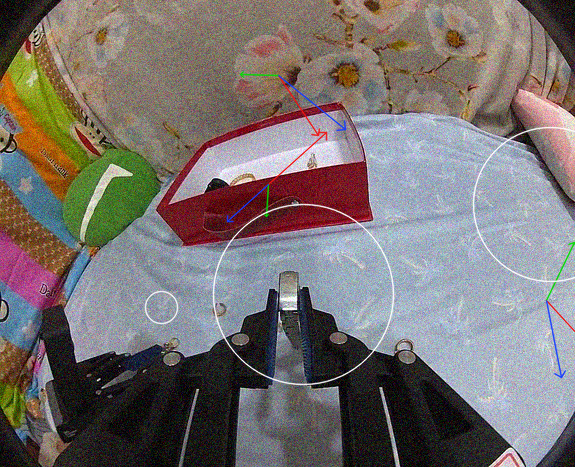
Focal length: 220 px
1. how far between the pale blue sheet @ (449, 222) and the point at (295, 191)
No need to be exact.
8 in
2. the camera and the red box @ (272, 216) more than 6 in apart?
yes
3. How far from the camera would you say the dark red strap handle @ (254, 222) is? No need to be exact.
11 in
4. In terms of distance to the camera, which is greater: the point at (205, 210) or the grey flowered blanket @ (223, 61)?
the grey flowered blanket @ (223, 61)
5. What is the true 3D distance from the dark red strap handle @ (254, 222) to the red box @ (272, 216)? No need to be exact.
1 in
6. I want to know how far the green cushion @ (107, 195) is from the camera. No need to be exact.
20 in
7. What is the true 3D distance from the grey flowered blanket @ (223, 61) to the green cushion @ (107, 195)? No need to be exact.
20 in
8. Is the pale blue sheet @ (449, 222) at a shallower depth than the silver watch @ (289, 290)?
no
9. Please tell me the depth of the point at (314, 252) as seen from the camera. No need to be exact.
11 in
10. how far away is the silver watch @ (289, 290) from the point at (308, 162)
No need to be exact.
14 in
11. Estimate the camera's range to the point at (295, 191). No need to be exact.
11 in
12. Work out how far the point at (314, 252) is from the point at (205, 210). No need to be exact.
7 in
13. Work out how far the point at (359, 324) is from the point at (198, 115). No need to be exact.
23 in
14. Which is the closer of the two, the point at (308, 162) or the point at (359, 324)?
the point at (359, 324)
